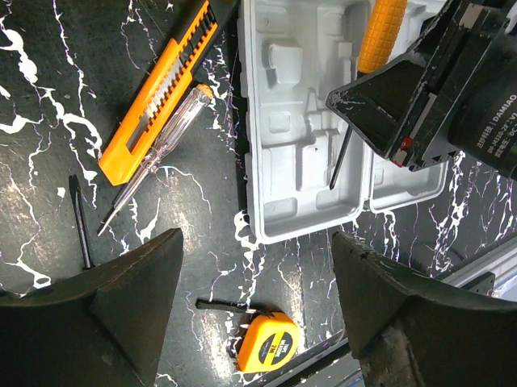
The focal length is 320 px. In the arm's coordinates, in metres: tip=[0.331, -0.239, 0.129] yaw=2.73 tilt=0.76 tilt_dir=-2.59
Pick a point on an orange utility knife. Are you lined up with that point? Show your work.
Orange utility knife: pixel (161, 85)
Going straight down, the gripper lands at: (185, 185)
Error right in the image ≈ -0.017 m
Error up in the image ≈ 0.073 m
Image right, in the arm's axes = (cos(yaw), sin(yaw)) = (cos(2.73), sin(2.73)) = (-0.916, 0.400)
Image up, in the arm's axes = (-sin(yaw), cos(yaw)) = (-0.400, -0.916)
Move = error right * image right + error up * image up = -0.017 * (-0.916, 0.400) + 0.073 * (-0.400, -0.916) = (-0.014, -0.074) m
New position = tip + move = (0.331, -0.239) + (-0.014, -0.074) = (0.317, -0.313) m
Distance to move = sqrt((-0.014)^2 + (-0.074)^2) = 0.075 m
Lined up (within 0.02 m)? 0.075 >= 0.02, so no
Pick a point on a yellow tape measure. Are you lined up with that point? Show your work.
Yellow tape measure: pixel (268, 343)
Going straight down, the gripper lands at: (185, 185)
Error right in the image ≈ 0.071 m
Error up in the image ≈ -0.165 m
Image right, in the arm's axes = (cos(yaw), sin(yaw)) = (cos(2.73), sin(2.73)) = (-0.916, 0.400)
Image up, in the arm's axes = (-sin(yaw), cos(yaw)) = (-0.400, -0.916)
Move = error right * image right + error up * image up = 0.071 * (-0.916, 0.400) + (-0.165) * (-0.400, -0.916) = (0.001, 0.180) m
New position = tip + move = (0.331, -0.239) + (0.001, 0.180) = (0.332, -0.059) m
Distance to move = sqrt(0.001^2 + 0.180^2) = 0.180 m
Lined up (within 0.02 m)? 0.180 >= 0.02, so no
